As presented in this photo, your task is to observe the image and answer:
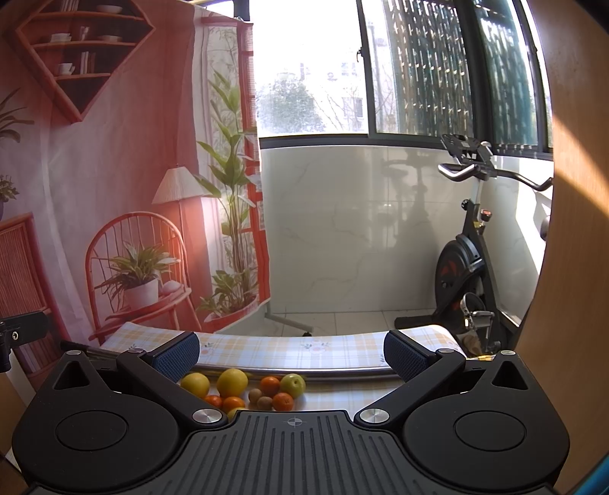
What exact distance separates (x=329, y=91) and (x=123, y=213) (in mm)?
1274

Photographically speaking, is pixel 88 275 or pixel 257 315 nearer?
pixel 88 275

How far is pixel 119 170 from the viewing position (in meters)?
0.75

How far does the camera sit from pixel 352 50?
1275 mm

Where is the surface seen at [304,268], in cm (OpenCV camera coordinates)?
(7.0, 1.2, 162.3)

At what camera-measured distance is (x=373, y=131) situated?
4.737ft

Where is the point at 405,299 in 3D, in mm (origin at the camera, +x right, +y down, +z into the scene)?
(700, 201, 1656)

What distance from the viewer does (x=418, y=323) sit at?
1459 millimetres

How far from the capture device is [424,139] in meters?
1.38

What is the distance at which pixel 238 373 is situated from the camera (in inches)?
19.83

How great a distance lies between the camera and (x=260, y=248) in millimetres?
1416

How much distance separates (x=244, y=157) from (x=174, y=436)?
130.1 cm

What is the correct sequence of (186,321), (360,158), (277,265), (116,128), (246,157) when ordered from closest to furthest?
(116,128), (186,321), (246,157), (360,158), (277,265)

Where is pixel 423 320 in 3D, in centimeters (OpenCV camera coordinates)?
(74.7, 30.7, 146.9)

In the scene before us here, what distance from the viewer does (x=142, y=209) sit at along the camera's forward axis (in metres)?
0.86

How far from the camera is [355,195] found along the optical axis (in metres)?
1.48

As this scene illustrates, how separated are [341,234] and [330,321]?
0.51 metres

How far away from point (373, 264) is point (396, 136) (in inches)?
29.72

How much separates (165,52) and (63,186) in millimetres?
608

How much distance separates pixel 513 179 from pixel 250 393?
1.42m

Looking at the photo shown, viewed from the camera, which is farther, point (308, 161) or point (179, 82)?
point (308, 161)

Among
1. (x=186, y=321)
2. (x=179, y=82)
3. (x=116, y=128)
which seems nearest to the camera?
(x=116, y=128)

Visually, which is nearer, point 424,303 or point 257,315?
point 257,315
